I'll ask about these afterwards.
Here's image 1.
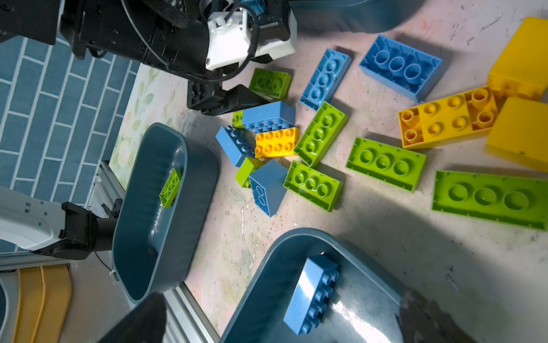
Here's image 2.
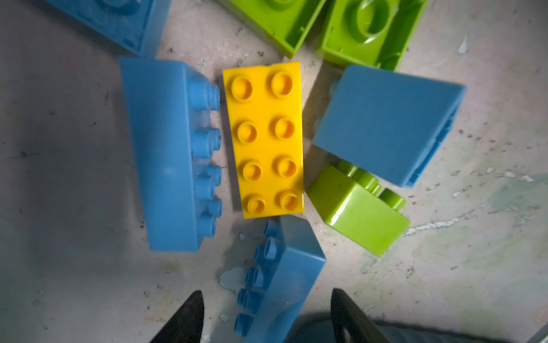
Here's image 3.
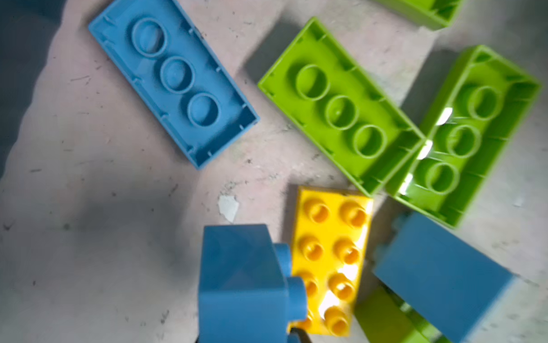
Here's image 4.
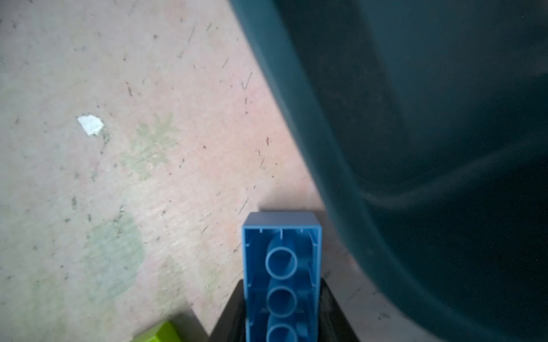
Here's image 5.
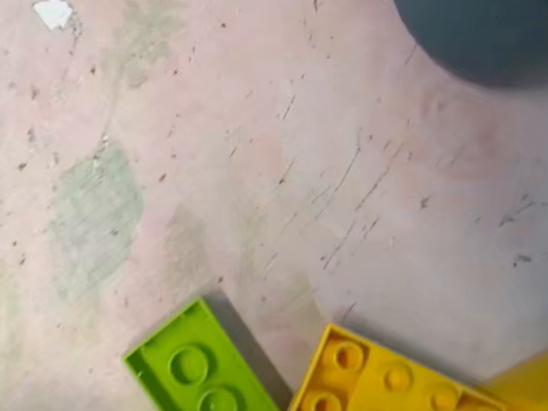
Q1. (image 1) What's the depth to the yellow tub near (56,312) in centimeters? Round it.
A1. 69 centimeters

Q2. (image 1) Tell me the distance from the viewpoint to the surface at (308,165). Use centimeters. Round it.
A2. 26 centimeters

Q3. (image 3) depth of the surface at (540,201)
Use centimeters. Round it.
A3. 15 centimeters

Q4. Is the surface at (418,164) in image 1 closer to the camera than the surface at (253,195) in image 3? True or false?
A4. false

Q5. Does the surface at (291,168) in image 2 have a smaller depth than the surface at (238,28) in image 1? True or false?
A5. true

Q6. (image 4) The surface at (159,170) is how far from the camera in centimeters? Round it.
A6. 10 centimeters

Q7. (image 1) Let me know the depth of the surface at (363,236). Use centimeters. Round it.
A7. 23 centimeters

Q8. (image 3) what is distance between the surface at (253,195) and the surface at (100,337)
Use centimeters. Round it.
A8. 10 centimeters

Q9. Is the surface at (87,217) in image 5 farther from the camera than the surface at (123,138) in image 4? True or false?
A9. true

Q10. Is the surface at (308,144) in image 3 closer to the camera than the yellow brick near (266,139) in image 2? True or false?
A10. false

